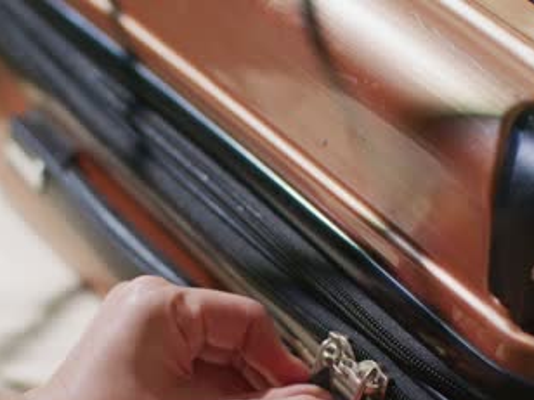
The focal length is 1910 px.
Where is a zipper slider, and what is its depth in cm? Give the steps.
Position in the image: (349, 373)
Endpoints: (319, 350), (382, 399)
Span in pixels = sqrt((382 - 319)^2 + (399 - 350)^2) = 80 px
Physical span ≈ 2.8 cm
Depth = focal length * physical span / span in pixels = 1910 * 2.8 / 80 = 66.8 cm
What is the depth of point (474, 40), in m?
0.621
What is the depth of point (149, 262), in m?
0.779
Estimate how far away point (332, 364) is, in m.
0.674
